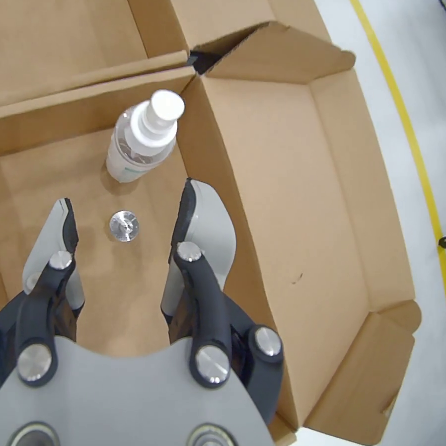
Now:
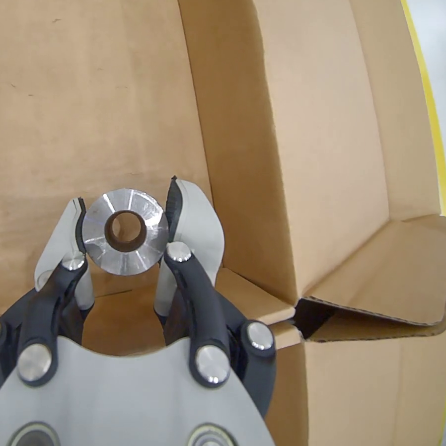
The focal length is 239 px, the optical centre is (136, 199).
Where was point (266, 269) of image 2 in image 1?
[172, 51]
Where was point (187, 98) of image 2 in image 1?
out of view
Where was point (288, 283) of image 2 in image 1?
[181, 43]
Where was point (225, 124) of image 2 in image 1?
out of view
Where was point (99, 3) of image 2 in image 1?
out of view
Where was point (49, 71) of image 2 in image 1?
out of view
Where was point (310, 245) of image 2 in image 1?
[192, 23]
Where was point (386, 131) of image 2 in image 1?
[275, 4]
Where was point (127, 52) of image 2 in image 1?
out of view
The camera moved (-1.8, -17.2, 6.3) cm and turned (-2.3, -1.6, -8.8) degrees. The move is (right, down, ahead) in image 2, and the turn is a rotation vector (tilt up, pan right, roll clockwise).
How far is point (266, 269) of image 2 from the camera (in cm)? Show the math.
Same point in image 1: (172, 51)
Lens distortion: small
Without the rotation = (172, 51) rotated by (2.3, 1.6, 8.8) degrees = (204, 45)
Shift in y = 45 - 269 = -224 px
Pixels from centre = 45 - 199 = -154 px
Depth = (focal length * move down - pixels from centre * move ahead) / shift = (239 * (-17.2) - (-154) * 6.3) / (-224) = (-4110.8 - (-970.2)) / (-224) = -3140.6 / (-224) = 14.0 cm
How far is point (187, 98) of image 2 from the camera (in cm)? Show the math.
Same point in image 1: out of view, so can't triangulate
Depth by eye: about 17.6 cm
